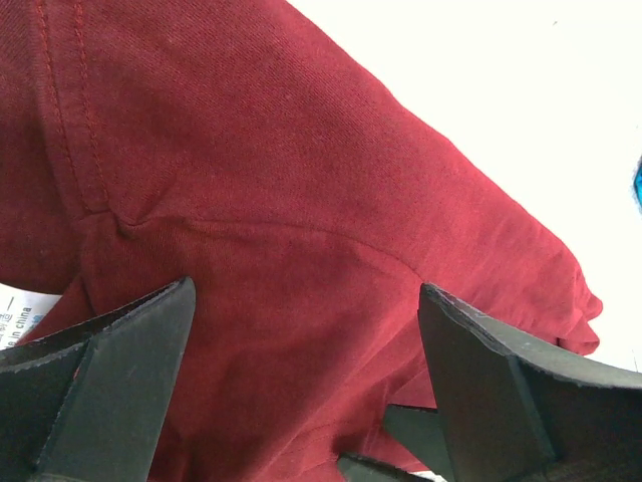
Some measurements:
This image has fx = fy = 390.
the cloth seen at (206, 141) horizontal offset from tool tip: left by 3.3 centimetres
lateral move to align with the small white neck label seen at (23, 308): left by 8.7 centimetres
forward reach from fingertips to the cloth seen at (206, 141): 3.0 centimetres
